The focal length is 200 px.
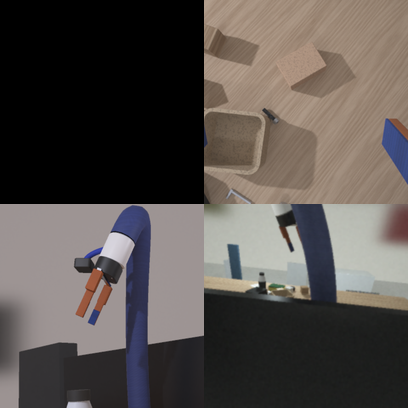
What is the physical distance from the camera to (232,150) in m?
0.38

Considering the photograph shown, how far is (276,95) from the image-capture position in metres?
0.40

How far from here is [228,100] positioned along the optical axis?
39.4 cm

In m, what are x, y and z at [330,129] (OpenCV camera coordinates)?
(0.048, 0.052, 0.387)

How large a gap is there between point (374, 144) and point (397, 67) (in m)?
0.16

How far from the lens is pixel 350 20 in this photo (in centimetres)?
41.8

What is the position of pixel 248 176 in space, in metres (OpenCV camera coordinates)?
(-0.105, 0.136, 0.375)

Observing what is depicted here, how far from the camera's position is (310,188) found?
14.63 inches

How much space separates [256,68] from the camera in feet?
1.32

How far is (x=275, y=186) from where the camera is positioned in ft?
1.22

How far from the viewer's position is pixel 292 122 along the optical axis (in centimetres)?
38.8

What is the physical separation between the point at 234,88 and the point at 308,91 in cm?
14.4

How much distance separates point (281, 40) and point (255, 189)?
29.0cm

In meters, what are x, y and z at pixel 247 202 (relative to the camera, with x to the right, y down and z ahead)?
(-0.105, 0.181, 0.366)

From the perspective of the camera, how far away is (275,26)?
415 mm

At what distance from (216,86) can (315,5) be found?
0.859ft

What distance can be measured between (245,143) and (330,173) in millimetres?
168

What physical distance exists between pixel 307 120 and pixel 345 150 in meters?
0.09
